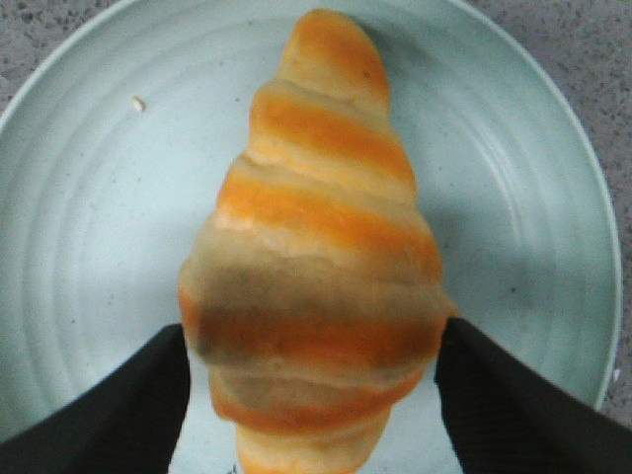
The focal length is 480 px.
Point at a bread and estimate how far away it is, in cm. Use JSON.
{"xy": [317, 306], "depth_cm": 12.1}
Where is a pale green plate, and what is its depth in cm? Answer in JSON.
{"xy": [109, 185], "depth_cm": 15.7}
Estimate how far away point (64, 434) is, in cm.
7.1
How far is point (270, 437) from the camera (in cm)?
13.3
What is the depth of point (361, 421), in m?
0.132
